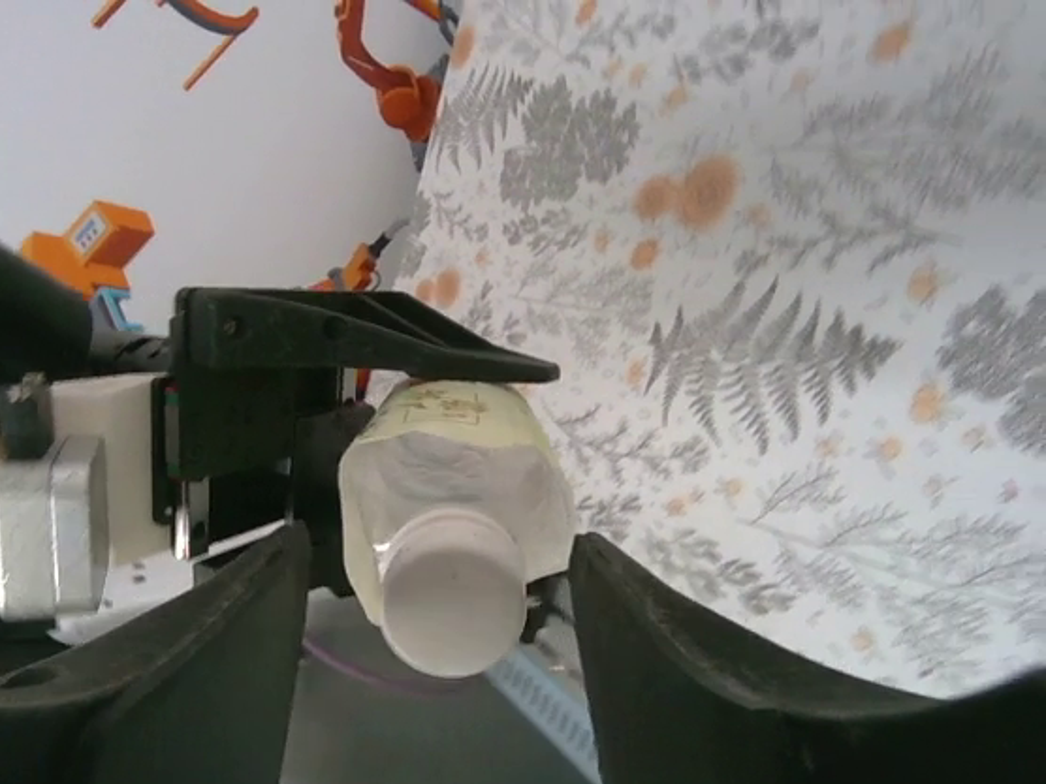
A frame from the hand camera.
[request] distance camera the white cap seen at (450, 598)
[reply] approx. 0.144 metres
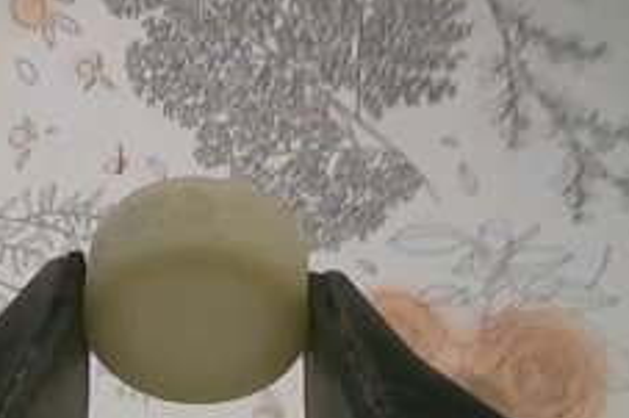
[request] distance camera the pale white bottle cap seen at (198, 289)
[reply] approx. 0.134 metres
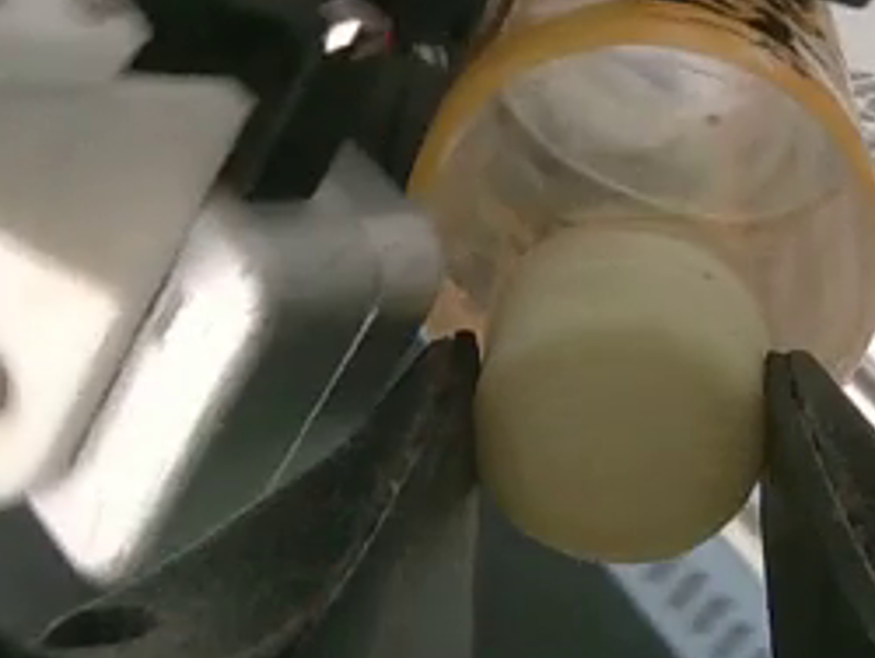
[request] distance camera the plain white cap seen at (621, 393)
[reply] approx. 0.133 metres
